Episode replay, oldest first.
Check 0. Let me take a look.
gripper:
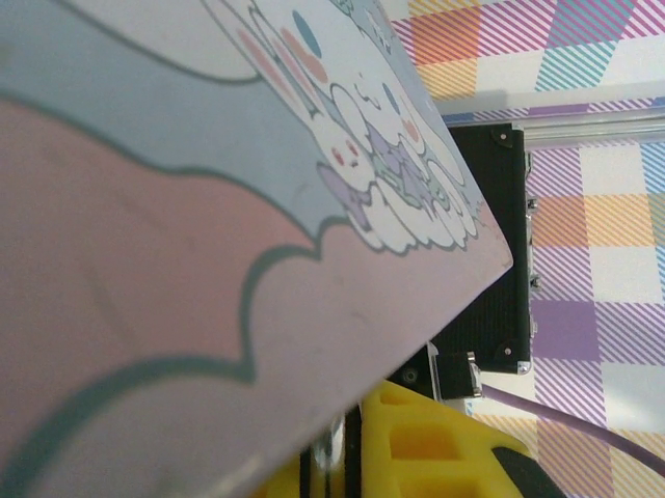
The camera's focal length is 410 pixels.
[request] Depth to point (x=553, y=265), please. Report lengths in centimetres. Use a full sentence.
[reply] Looking through the camera, point (x=553, y=265) is about 64.1 cm away.
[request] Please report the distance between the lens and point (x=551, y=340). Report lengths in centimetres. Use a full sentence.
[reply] Point (x=551, y=340) appears at a camera distance of 60.7 cm.
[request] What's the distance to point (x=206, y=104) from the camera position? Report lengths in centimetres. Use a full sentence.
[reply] The camera depth at point (x=206, y=104) is 7.3 cm.
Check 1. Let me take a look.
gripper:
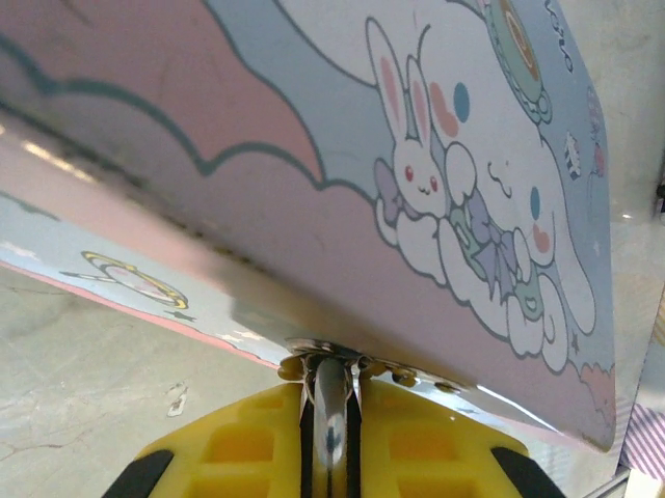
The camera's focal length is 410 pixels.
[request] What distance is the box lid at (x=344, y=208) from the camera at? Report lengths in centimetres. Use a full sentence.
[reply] The depth of the box lid at (x=344, y=208) is 5.3 cm.
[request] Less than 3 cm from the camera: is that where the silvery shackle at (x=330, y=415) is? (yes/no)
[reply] no
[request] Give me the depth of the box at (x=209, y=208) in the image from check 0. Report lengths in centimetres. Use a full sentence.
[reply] Seen from the camera, the box at (x=209, y=208) in the image from check 0 lies at a depth of 6.6 cm.
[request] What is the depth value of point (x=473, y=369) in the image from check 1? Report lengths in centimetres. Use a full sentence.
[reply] The photo places point (x=473, y=369) in the image from check 1 at a depth of 6.9 cm.
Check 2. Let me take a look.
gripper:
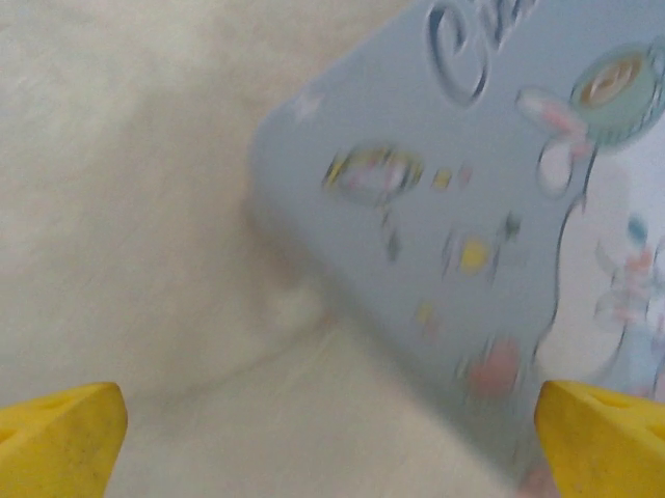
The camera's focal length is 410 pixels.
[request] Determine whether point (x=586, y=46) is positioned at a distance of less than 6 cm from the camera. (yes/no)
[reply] no
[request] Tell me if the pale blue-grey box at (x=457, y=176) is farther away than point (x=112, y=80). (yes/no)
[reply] no
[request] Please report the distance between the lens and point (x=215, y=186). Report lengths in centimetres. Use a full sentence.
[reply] Along the camera's viewing axis, point (x=215, y=186) is 15.3 cm out.
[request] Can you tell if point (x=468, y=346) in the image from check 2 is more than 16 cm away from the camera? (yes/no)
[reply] no
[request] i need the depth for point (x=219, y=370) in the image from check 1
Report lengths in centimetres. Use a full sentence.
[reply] The camera sees point (x=219, y=370) in the image from check 1 at a depth of 16.0 cm.
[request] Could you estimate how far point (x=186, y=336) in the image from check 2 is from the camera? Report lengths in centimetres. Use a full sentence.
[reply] The camera depth at point (x=186, y=336) in the image from check 2 is 15.0 cm.
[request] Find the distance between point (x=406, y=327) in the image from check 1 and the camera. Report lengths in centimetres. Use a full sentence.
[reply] The distance from the camera to point (x=406, y=327) in the image from check 1 is 5.9 cm.
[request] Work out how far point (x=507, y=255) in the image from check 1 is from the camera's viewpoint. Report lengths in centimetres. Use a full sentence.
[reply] Relative to the camera, point (x=507, y=255) in the image from check 1 sits at a depth of 8.3 cm.
